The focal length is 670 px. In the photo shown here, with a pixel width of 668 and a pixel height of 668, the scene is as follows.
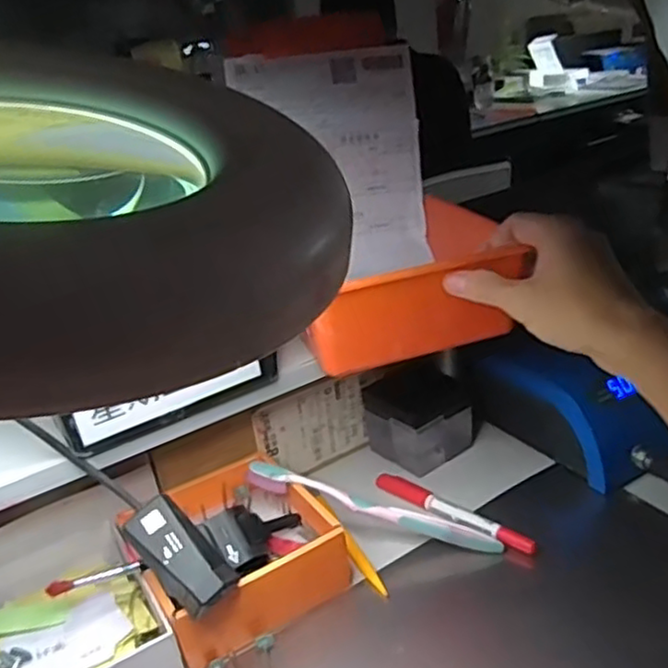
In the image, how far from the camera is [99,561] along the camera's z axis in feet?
1.609

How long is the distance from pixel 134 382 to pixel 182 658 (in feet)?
0.973

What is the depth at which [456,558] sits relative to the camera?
463 millimetres

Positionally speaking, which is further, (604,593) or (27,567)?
(27,567)

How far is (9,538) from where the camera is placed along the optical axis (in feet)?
1.551

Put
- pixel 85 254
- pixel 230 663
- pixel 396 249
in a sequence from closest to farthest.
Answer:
pixel 85 254 < pixel 230 663 < pixel 396 249

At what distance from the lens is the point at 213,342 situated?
6.91 inches

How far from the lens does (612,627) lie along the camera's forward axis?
1.294ft

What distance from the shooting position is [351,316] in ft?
1.348

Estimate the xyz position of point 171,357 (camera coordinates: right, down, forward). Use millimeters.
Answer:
(-40, 6, 168)

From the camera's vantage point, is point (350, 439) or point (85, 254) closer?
point (85, 254)

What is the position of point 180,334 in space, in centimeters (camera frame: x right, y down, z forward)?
(-3.9, 0.0, 17.2)

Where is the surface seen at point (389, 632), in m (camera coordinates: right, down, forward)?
(0.035, 0.187, 0.412)

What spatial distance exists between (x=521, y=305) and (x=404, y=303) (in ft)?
0.238

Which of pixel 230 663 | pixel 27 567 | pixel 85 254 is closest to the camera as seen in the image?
pixel 85 254

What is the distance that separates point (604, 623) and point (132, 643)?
0.289 metres

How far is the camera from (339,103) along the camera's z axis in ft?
1.775

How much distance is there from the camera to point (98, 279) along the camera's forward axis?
0.175 meters

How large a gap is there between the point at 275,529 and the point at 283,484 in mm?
32

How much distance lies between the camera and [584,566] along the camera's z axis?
1.447 ft

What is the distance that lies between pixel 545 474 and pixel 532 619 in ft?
0.465

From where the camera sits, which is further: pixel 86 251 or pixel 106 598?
pixel 106 598

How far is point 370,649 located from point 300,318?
0.940 ft
